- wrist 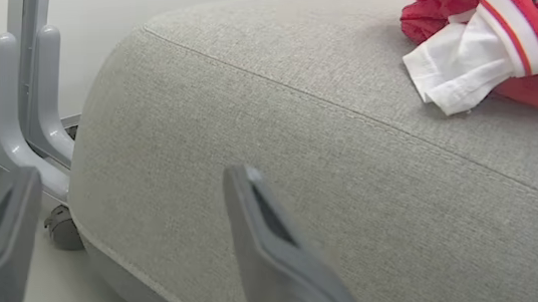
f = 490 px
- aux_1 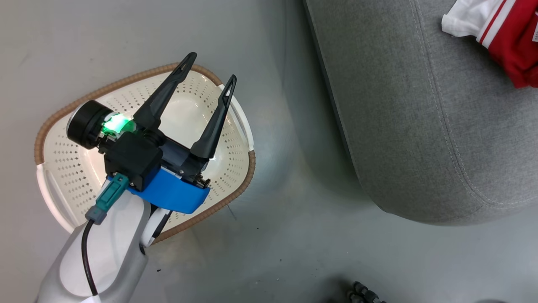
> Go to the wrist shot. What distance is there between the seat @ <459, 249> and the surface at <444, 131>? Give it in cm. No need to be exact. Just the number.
7
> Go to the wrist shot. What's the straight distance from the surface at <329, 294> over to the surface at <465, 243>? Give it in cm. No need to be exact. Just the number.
27
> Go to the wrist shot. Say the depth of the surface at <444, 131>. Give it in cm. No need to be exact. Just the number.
34
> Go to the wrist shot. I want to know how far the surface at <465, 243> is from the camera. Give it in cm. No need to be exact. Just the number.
32
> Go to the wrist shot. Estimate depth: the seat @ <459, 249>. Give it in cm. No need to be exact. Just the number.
32
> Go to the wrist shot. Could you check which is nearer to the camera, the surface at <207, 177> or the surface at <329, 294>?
surface at <329, 294>
